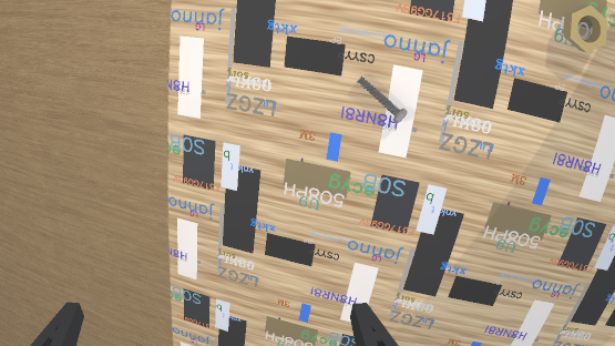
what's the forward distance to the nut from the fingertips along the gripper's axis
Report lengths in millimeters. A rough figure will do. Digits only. 125
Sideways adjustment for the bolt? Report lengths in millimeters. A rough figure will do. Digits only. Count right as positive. 98
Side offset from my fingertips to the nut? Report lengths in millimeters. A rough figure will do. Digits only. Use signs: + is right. 224
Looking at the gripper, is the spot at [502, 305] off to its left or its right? right
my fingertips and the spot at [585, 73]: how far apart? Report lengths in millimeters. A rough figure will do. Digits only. 264
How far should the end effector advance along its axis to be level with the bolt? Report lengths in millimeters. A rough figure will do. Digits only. 164
